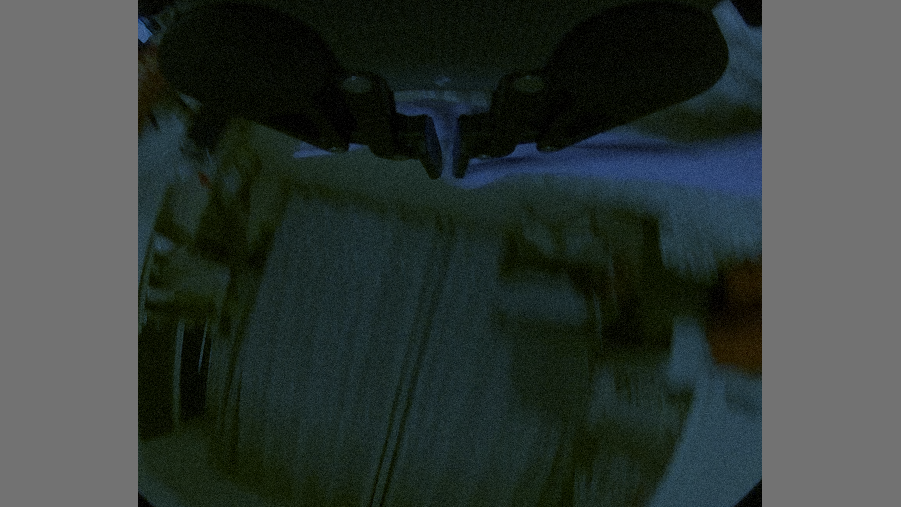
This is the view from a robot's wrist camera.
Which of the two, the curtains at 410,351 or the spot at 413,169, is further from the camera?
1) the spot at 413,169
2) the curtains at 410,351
2

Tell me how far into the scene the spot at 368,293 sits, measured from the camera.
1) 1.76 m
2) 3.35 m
1

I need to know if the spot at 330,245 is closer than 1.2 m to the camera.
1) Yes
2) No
2

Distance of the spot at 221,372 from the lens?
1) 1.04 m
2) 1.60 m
2

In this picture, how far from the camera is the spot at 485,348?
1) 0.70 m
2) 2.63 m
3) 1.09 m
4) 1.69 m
4

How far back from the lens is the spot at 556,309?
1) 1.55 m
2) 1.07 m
1

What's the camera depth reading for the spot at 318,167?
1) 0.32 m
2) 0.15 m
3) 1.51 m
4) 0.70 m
3

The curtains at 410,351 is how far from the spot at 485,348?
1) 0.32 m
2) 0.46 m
2

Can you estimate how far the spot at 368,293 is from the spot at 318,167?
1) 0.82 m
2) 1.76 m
1

